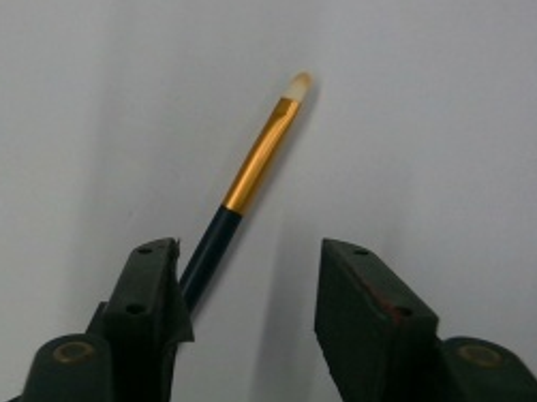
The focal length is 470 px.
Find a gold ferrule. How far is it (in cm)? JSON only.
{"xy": [249, 180], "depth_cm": 13.7}
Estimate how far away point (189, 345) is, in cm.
14.8
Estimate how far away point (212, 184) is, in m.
0.144
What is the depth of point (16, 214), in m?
0.163
